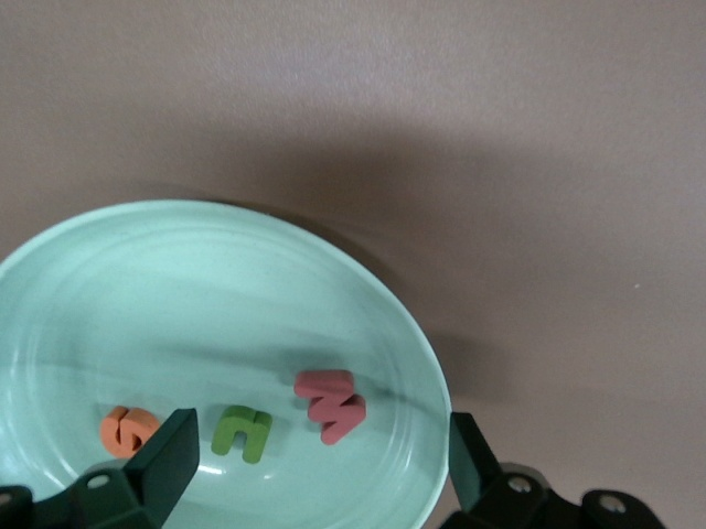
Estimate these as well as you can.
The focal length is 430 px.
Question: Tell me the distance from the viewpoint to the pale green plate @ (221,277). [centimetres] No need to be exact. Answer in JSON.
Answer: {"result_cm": 17}

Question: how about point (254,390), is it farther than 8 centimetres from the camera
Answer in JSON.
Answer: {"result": true}

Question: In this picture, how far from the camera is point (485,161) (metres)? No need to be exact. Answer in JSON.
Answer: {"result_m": 0.16}

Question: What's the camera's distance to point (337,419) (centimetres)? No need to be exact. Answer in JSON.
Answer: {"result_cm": 19}

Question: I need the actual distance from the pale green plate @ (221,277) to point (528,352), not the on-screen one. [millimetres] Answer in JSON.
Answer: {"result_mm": 135}

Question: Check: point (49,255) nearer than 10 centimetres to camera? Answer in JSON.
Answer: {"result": false}

